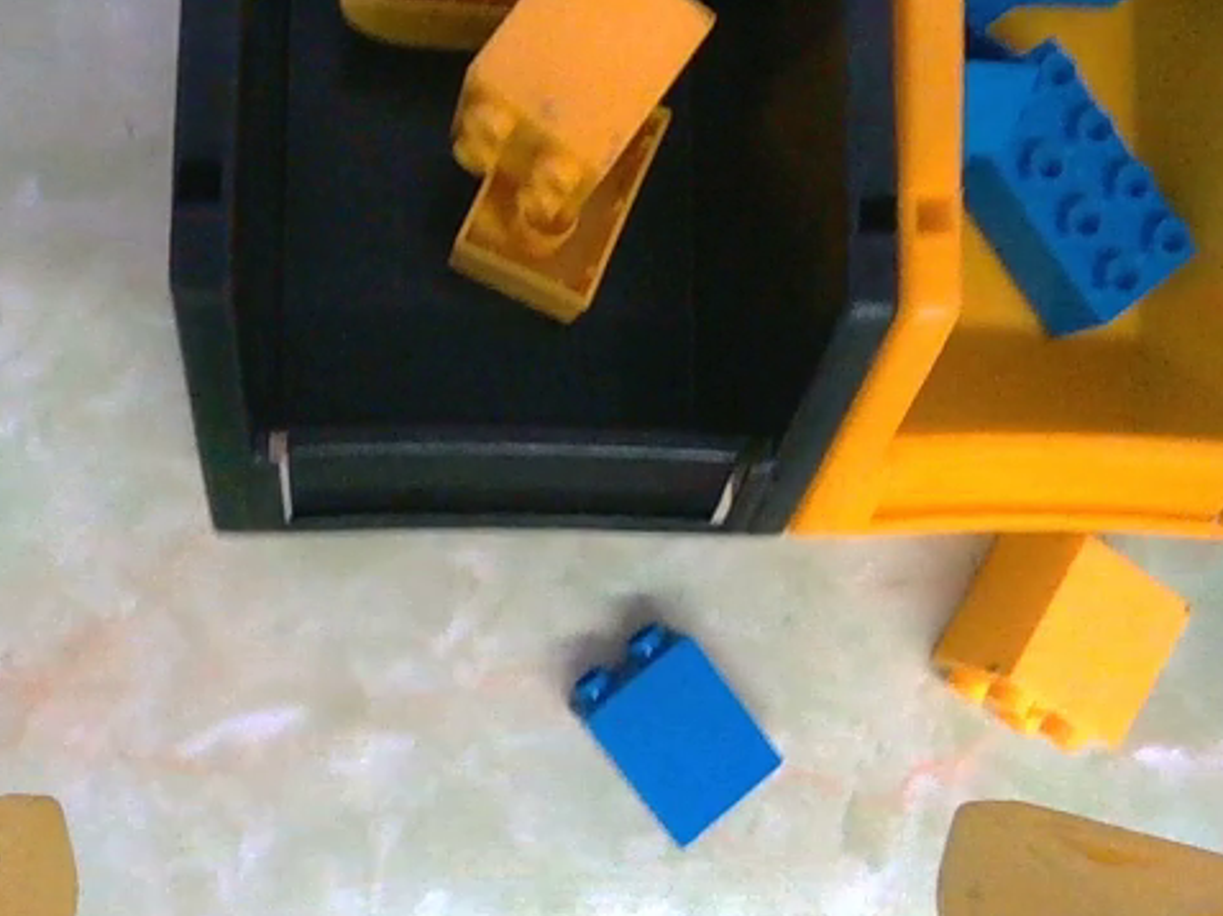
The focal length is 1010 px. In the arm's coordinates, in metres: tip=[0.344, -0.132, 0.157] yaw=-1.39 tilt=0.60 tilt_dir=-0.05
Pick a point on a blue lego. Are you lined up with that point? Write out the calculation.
Blue lego: pixel (676, 735)
Going straight down, the gripper lands at: (412, 642)
Gap right in the image: about 0.059 m
Gap up in the image: about -0.020 m
Image right, in the arm's axes = (cos(yaw), sin(yaw)) = (cos(-1.39), sin(-1.39)) = (0.180, -0.984)
Image up, in the arm's axes = (-sin(yaw), cos(yaw)) = (0.984, 0.180)
Move = gap right * image right + gap up * image up = 0.059 * (0.180, -0.984) + (-0.020) * (0.984, 0.180) = (-0.009, -0.062) m
Goal = tip + move = (0.344, -0.132) + (-0.009, -0.062) = (0.335, -0.194) m
Distance to move = sqrt((-0.009)^2 + (-0.062)^2) = 0.063 m
Lined up (within 0.02 m)? 0.063 >= 0.02, so no
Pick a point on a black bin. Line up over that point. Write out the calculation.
Black bin: pixel (520, 482)
Going straight down, the gripper lands at: (412, 642)
Gap right in the image: about 0.019 m
Gap up in the image: about 0.035 m
Image right, in the arm's axes = (cos(yaw), sin(yaw)) = (cos(-1.39), sin(-1.39)) = (0.180, -0.984)
Image up, in the arm's axes = (-sin(yaw), cos(yaw)) = (0.984, 0.180)
Move = gap right * image right + gap up * image up = 0.019 * (0.180, -0.984) + 0.035 * (0.984, 0.180) = (0.038, -0.012) m
Goal = tip + move = (0.344, -0.132) + (0.038, -0.012) = (0.382, -0.144) m
Distance to move = sqrt(0.038^2 + (-0.012)^2) = 0.040 m
Already lined up (within 0.02 m)? 0.040 >= 0.02, so no
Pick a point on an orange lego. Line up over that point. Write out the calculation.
Orange lego: pixel (1060, 638)
Going straight down, the gripper lands at: (412, 642)
Gap right in the image: about 0.144 m
Gap up in the image: about 0.003 m
Image right, in the arm's axes = (cos(yaw), sin(yaw)) = (cos(-1.39), sin(-1.39)) = (0.180, -0.984)
Image up, in the arm's axes = (-sin(yaw), cos(yaw)) = (0.984, 0.180)
Move = gap right * image right + gap up * image up = 0.144 * (0.180, -0.984) + 0.003 * (0.984, 0.180) = (0.029, -0.141) m
Goal = tip + move = (0.344, -0.132) + (0.029, -0.141) = (0.373, -0.273) m
Distance to move = sqrt(0.029^2 + (-0.141)^2) = 0.144 m
Already lined up (within 0.02 m)? 0.144 >= 0.02, so no
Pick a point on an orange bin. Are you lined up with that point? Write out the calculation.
Orange bin: pixel (1057, 410)
Going straight down, the gripper lands at: (412, 642)
Gap right in the image: about 0.163 m
Gap up in the image: about 0.059 m
Image right, in the arm's axes = (cos(yaw), sin(yaw)) = (cos(-1.39), sin(-1.39)) = (0.180, -0.984)
Image up, in the arm's axes = (-sin(yaw), cos(yaw)) = (0.984, 0.180)
Move = gap right * image right + gap up * image up = 0.163 * (0.180, -0.984) + 0.059 * (0.984, 0.180) = (0.087, -0.150) m
Goal = tip + move = (0.344, -0.132) + (0.087, -0.150) = (0.431, -0.282) m
Distance to move = sqrt(0.087^2 + (-0.150)^2) = 0.173 m
Lined up (within 0.02 m)? 0.173 >= 0.02, so no
